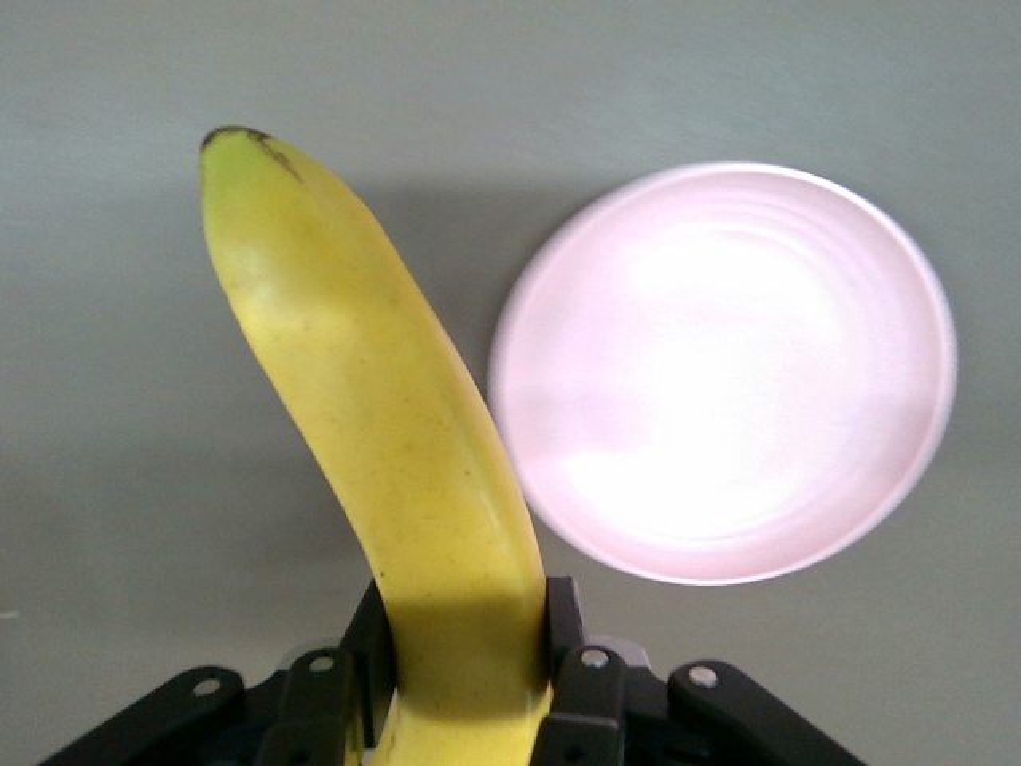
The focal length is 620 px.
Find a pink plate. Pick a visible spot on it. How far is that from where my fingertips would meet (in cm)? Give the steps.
Where the fingertips would meet: at (473, 610), depth ≈ 16.4 cm
Pink plate: at (725, 367), depth ≈ 28.5 cm
Ahead = object depth - fingertip depth = 28.5 - 16.4 = 12.1 cm
Right of the fingertips ≈ 10.8 cm
Down from the fingertips ≈ -6.8 cm
Total distance = sqrt(ahead^2 + right^2 + down^2) = sqrt(12.1^2 + 10.8^2 + (-6.8)^2) = 17.6 cm
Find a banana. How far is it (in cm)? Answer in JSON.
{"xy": [362, 366], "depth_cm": 11.6}
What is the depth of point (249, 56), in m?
0.272
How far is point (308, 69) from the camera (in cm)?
27.1
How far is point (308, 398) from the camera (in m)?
0.119
